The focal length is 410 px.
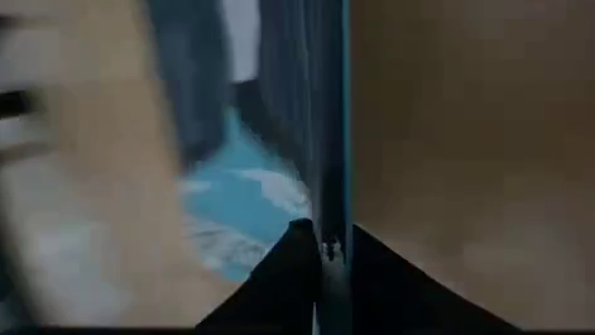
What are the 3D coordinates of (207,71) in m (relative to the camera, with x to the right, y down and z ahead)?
(-0.043, -0.046, 0.195)

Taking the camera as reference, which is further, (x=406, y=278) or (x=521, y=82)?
(x=521, y=82)

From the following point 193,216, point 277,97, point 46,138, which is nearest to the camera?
point 277,97

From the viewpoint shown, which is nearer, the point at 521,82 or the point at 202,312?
the point at 521,82

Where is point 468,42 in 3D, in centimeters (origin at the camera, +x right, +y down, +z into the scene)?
(5.3, -3.9, 12.8)

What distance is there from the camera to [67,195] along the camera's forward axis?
31.5 centimetres

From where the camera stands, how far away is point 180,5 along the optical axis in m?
0.19

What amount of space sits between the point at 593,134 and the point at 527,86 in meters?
0.02

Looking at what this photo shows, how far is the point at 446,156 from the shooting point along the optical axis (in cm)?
14.2

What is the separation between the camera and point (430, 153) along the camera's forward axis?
0.474 ft

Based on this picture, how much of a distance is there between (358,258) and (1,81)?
360 mm

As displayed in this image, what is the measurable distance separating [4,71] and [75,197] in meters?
0.12

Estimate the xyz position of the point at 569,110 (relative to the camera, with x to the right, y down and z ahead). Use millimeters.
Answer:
(77, -16, 118)

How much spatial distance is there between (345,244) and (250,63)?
0.11m

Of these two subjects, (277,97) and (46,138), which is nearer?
(277,97)

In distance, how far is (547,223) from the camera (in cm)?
12.9

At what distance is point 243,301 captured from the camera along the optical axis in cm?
6.4

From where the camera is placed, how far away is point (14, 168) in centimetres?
35.9

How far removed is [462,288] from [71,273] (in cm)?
33.4

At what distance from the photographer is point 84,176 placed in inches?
11.47

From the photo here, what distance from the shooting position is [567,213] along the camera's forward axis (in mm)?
125

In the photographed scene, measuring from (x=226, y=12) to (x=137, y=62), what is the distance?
0.07 metres

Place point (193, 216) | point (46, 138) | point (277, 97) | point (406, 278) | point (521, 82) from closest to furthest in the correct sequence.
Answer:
point (406, 278) → point (521, 82) → point (277, 97) → point (193, 216) → point (46, 138)
